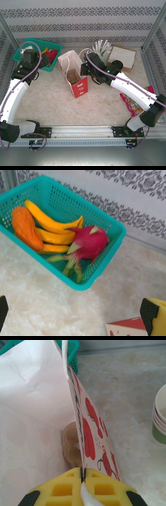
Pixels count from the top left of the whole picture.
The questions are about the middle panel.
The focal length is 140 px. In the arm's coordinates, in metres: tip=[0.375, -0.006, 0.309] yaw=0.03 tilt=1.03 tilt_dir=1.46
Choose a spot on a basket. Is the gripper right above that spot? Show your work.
Basket: pixel (80, 286)
Where the gripper would land: (46, 328)
Offset right in the picture: about 0.058 m
Offset up in the picture: about 0.078 m
Picture right, in the arm's axes = (cos(yaw), sin(yaw)) = (cos(0.03), sin(0.03)) = (1.000, 0.030)
Picture up, in the arm's axes = (-sin(yaw), cos(yaw)) = (-0.030, 1.000)
Move = offset right * picture right + offset up * picture up = 0.058 * (1.000, 0.030) + 0.078 * (-0.030, 1.000) = (0.056, 0.080) m
Target = tip + move = (0.375, -0.006) + (0.056, 0.080) = (0.431, 0.074) m
Distance to move = sqrt(0.056^2 + 0.080^2) = 0.098 m
Lined up (within 0.02 m)? 0.098 >= 0.02, so no
